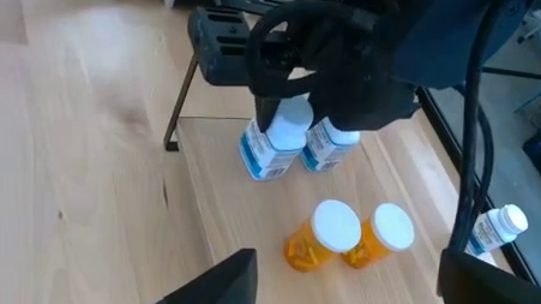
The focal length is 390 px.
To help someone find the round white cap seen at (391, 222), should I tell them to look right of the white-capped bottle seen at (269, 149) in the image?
Yes
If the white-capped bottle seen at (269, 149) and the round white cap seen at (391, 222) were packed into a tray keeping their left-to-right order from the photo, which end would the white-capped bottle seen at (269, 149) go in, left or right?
Left
